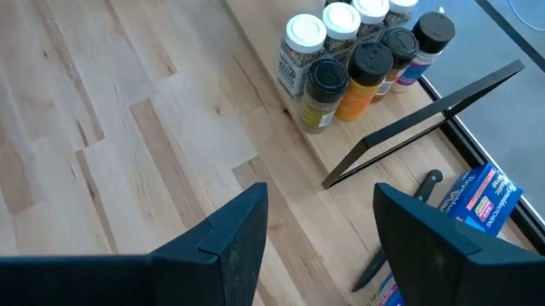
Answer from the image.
Input: Which way is the blue packet at (x=479, y=198) from the hand, and how far along each of the hand's axes? Roughly is fine.
Output: right: 23 cm; down: 14 cm; forward: 23 cm
